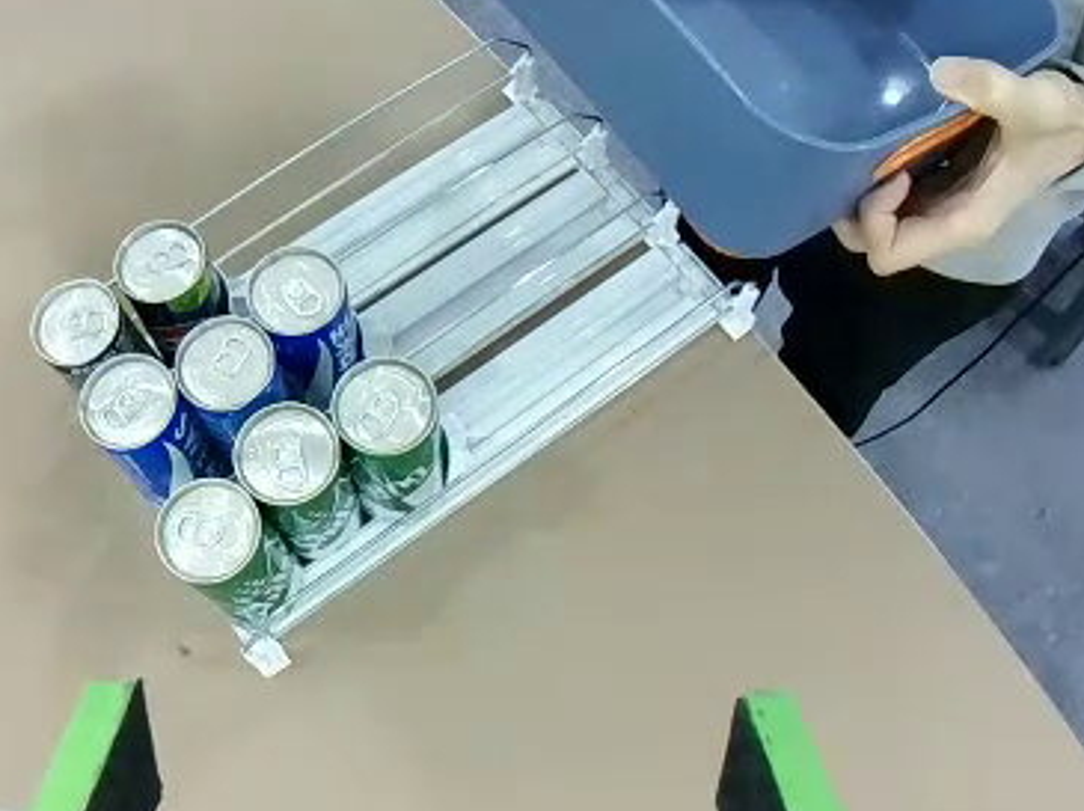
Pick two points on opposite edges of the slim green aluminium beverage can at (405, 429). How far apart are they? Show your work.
Real size ~ 4.4 cm
Edge pixels: (350, 449), (437, 418)
Apparent size = sqrt((437 - 350)**2 + (449 - 418)**2) = 92 px
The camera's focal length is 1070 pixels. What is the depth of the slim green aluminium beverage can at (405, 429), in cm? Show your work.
Distance = focal length * real size / apparent size = 1070 * 4.4 / 92 = 51.2 cm
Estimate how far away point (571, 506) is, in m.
0.639
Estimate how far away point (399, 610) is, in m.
0.623
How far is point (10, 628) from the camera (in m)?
0.631
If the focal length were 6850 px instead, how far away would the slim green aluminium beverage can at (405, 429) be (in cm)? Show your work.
Distance = focal length * real size / apparent size = 6850 * 4.4 / 92 = 327.6 cm
